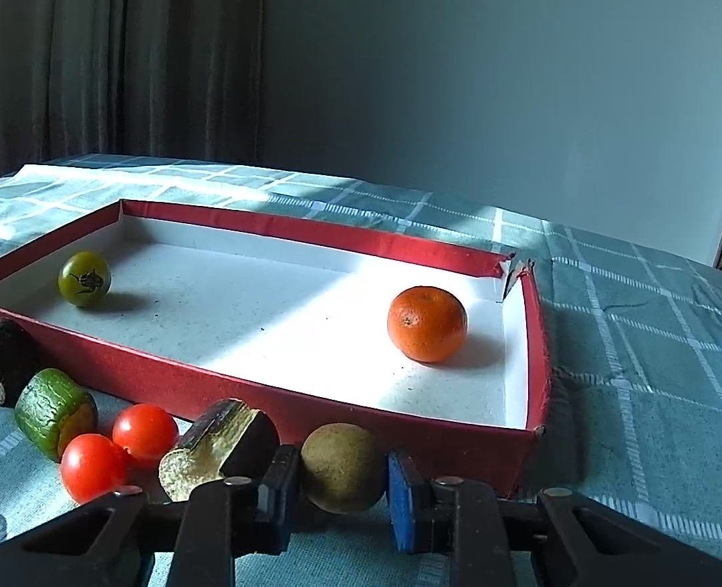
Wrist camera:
> Tell me if the red tray at (240, 391) is farther away than the orange at (426, 324). (Y/N)
N
> How far does the camera sit from the green tomato at (84, 277)? I need it in centimetres. Answer in a sentence.
The distance from the camera to the green tomato at (84, 277) is 26.5 cm.
> From the camera's point of view, which is nearer: point (396, 215) or point (396, 75)? Answer in a sentence.
Between point (396, 75) and point (396, 215), the nearer to the camera turns out to be point (396, 215).
> How far does the camera sit from point (138, 265)? I need it in centimetres. Answer in a sentence.
The z-distance from the camera to point (138, 265) is 34.0 cm.
> distance from camera to point (397, 164)? I need it in centimetres. Answer in a sentence.
Looking through the camera, point (397, 164) is about 119.4 cm away.
> Estimate depth: point (488, 420). I need it in centimetres. Answer in a sentence.
By my estimate, point (488, 420) is 22.7 cm from the camera.
